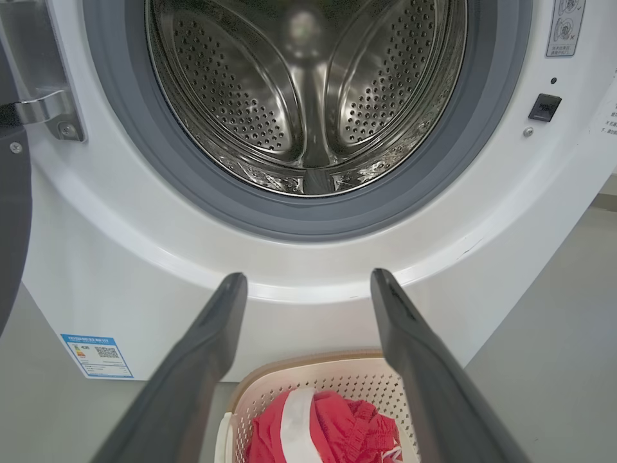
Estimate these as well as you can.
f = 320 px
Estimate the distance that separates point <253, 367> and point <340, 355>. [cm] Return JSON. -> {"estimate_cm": 12.8}
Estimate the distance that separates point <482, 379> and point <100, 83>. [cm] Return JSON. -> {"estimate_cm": 64.7}
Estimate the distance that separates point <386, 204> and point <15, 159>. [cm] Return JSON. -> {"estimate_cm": 28.3}
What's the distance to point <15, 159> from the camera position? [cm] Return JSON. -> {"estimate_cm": 19.6}
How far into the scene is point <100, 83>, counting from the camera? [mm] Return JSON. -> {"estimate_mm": 217}
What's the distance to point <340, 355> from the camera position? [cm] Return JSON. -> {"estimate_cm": 41.5}
